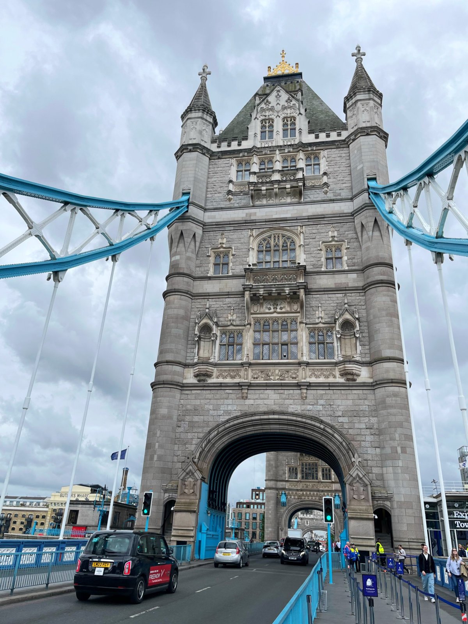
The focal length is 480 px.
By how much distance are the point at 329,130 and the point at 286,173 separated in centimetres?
450

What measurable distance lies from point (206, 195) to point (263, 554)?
27254mm

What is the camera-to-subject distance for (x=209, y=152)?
33781mm

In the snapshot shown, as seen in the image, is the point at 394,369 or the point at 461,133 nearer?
the point at 461,133

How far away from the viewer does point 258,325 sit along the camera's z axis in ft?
90.9

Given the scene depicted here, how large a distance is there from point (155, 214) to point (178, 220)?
8.96 feet

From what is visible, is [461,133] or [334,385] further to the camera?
[334,385]

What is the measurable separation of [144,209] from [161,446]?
1267 cm

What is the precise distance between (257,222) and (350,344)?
391 inches

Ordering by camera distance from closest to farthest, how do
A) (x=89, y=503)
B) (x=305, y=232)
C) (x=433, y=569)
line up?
1. (x=433, y=569)
2. (x=305, y=232)
3. (x=89, y=503)

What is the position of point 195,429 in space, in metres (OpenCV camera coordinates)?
(-2.03, 6.18, 25.39)

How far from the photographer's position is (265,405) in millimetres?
25406

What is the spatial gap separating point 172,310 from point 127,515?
28.6m

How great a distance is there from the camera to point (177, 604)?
35.8ft

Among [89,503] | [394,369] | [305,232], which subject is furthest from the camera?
[89,503]

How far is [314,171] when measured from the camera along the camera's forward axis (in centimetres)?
3225

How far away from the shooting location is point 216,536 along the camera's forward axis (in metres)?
26.9

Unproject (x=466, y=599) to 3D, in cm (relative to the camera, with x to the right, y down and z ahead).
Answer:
(631, 780, 1315)

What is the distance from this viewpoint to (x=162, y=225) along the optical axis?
28.4 meters

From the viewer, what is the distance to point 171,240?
30656mm

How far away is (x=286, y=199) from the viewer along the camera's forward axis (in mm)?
31312

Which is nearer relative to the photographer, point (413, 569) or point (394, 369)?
point (413, 569)

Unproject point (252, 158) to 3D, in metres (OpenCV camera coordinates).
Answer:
(1.25, -10.52, 33.28)
